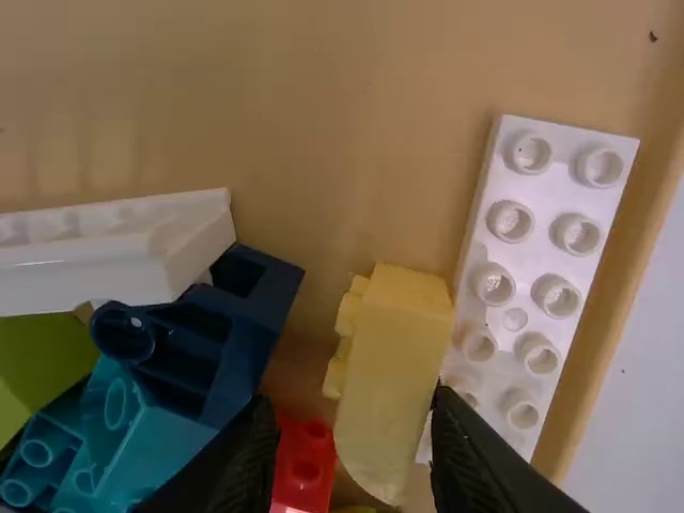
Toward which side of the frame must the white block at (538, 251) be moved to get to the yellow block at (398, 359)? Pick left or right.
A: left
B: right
A

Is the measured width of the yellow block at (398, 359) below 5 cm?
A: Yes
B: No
A

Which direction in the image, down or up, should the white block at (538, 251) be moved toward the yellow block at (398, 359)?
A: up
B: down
B

